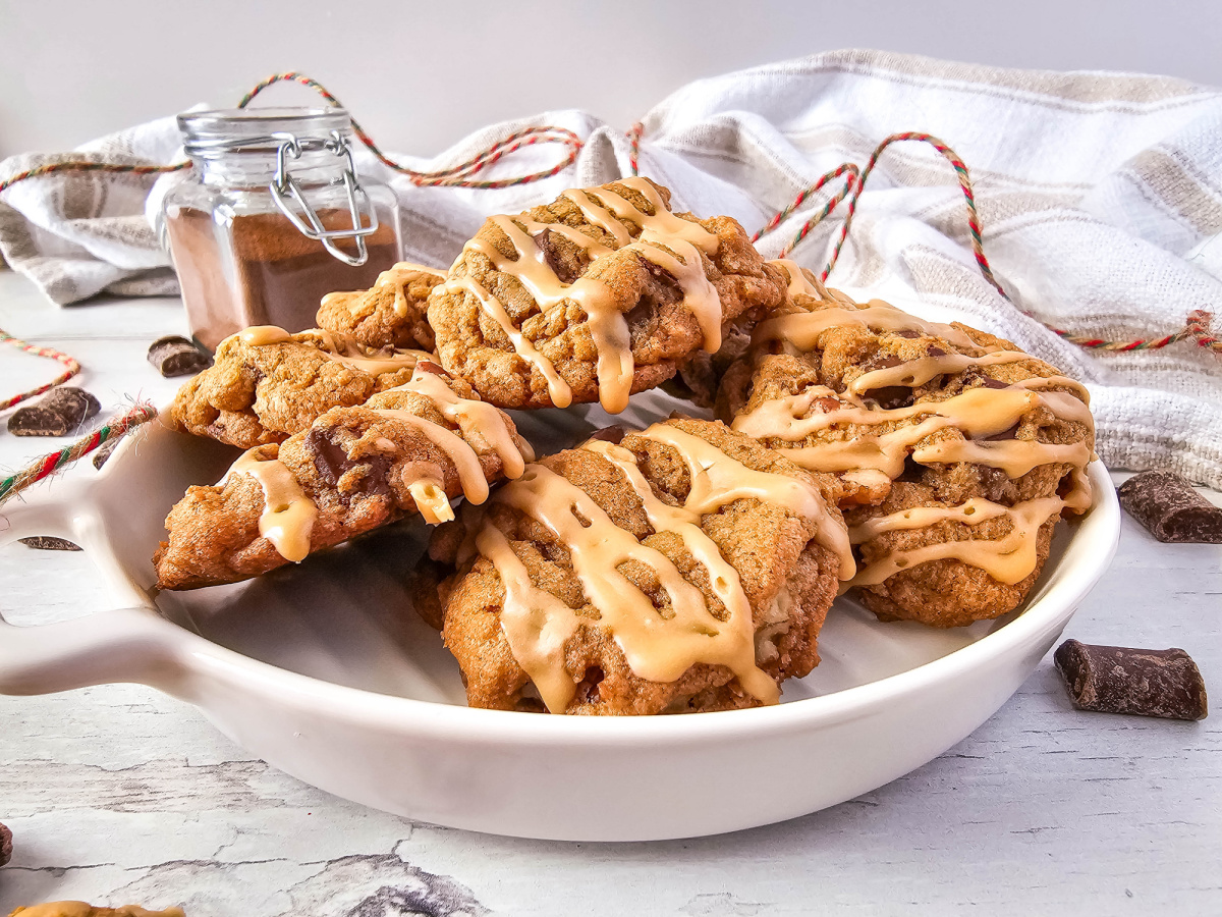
> How broad is the glass jar seen at x=273, y=220?
6.6 centimeters.
> What size is the dark chocolate chunk on table seen at x=1132, y=680 along its longest edge?
2.8 centimeters.
> Range to the rim of white dish seen at x=678, y=723?
19.9 centimeters.
> Compare the depth of the jar glass lid seen at x=257, y=127 and the dark chocolate chunk on table seen at x=1132, y=680; which is closer to the camera?
The dark chocolate chunk on table.
> Please tell me the depth of the glazed cookie seen at x=643, y=576 as seen from the camera.
22.5 centimeters.
> Give the true size of the glazed cookie seen at x=643, y=576 along its longest axis.
7.3 centimeters.
